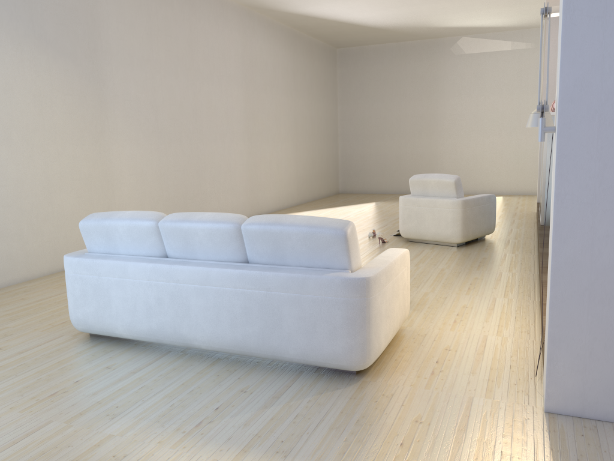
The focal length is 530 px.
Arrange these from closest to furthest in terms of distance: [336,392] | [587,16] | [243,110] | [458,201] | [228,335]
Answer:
1. [587,16]
2. [336,392]
3. [228,335]
4. [458,201]
5. [243,110]

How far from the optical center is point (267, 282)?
2902 millimetres

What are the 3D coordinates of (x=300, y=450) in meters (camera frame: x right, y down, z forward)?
(-0.03, 0.91, 2.19)

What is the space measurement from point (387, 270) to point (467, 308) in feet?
4.34

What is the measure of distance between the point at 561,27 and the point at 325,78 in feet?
35.1

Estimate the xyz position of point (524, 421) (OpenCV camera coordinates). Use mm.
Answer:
(968, 851, 2369)

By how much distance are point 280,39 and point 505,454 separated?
9.40 meters

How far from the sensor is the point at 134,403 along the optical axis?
2643 mm

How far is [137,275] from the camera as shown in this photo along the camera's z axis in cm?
325

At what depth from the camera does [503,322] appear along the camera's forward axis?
145 inches

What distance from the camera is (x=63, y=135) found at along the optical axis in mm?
5600

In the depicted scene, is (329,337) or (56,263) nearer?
(329,337)

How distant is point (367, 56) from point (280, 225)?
10.9m

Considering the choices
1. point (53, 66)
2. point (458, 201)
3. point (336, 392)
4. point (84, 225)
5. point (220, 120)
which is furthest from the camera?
point (220, 120)

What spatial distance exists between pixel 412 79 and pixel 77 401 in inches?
449

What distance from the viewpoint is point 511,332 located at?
11.4 feet

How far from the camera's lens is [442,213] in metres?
6.26

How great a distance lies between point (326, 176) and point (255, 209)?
3651 mm

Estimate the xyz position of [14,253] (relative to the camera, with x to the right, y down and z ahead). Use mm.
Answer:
(-2814, 216, 5108)

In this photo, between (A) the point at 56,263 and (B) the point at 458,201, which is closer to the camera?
(A) the point at 56,263

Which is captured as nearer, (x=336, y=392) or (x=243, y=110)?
(x=336, y=392)

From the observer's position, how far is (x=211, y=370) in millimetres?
3018

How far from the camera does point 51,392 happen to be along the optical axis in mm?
2788
